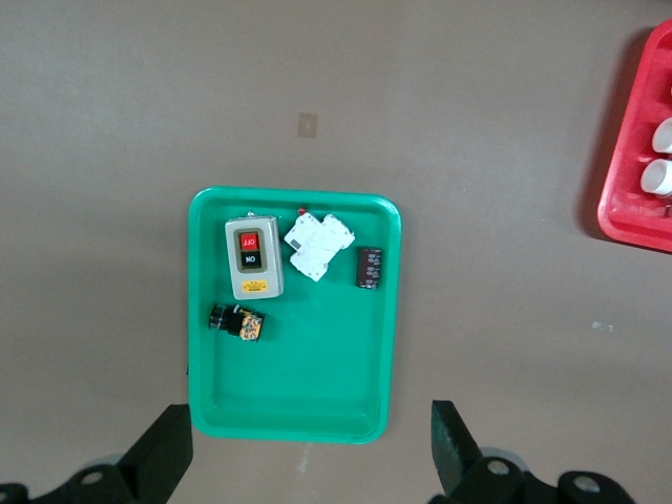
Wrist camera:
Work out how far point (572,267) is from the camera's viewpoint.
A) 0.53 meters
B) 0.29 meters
A

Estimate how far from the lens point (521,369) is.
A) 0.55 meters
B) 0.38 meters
A

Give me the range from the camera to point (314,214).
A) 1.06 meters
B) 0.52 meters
B

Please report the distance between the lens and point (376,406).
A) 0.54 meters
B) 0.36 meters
A

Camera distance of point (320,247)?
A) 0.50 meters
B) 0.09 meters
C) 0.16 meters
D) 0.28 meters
A

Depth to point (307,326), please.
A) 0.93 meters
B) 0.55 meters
B

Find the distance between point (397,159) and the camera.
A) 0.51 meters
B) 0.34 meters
A

